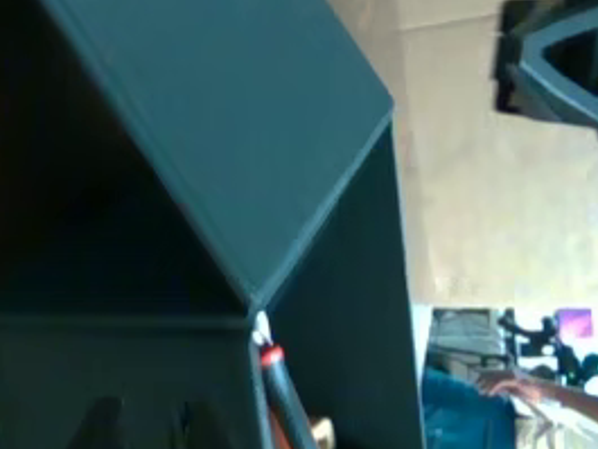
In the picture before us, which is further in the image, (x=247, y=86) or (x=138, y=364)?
(x=247, y=86)

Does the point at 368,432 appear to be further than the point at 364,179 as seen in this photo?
Yes

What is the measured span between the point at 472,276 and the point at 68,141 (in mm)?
920

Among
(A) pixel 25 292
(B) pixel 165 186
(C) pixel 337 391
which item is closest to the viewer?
(B) pixel 165 186

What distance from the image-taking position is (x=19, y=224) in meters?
0.200

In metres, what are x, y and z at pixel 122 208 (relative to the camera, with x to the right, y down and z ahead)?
(-0.056, -0.005, 0.227)

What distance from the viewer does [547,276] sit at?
3.487 ft

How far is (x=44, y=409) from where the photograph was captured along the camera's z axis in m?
0.171

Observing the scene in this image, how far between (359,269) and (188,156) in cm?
20.6

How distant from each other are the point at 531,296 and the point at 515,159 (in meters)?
0.203

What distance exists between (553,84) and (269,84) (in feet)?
0.706

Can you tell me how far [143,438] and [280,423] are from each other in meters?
0.122

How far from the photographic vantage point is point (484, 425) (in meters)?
1.645

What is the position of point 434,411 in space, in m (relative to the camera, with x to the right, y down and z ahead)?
(0.273, 0.392, 1.654)

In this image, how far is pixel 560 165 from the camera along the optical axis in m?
0.988

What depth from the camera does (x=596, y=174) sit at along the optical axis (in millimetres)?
985

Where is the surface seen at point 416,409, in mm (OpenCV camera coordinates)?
(52, 85, 362)

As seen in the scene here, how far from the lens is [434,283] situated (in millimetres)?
1104

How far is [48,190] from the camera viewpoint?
0.702 feet

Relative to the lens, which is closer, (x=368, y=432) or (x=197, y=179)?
(x=197, y=179)

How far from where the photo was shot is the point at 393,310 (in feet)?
1.142

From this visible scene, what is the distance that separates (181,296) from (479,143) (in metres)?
0.881

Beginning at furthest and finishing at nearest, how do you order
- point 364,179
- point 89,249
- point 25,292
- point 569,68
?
1. point 569,68
2. point 364,179
3. point 89,249
4. point 25,292
